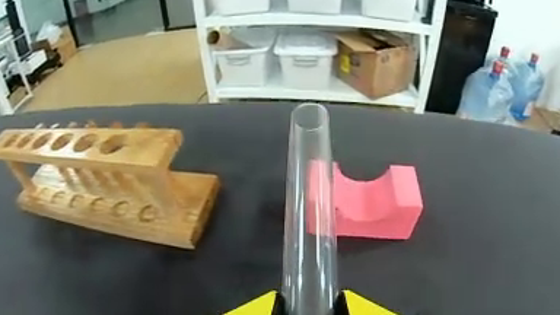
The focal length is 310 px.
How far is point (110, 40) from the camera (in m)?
2.831
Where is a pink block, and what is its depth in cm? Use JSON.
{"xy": [378, 203], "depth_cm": 22.3}
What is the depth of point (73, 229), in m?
0.215
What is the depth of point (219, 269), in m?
0.207
